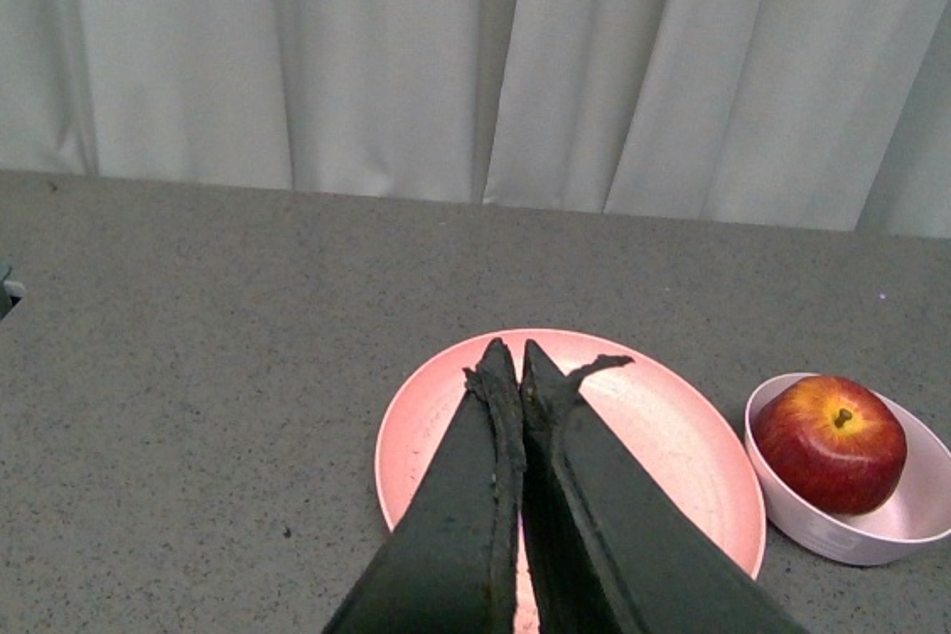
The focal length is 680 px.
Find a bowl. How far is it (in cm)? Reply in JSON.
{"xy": [923, 511], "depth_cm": 39.4}
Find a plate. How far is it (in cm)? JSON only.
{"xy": [668, 424], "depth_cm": 45.1}
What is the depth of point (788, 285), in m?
0.618
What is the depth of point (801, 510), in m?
0.374
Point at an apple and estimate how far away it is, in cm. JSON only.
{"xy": [833, 440], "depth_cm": 37.3}
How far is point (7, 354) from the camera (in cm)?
49.0
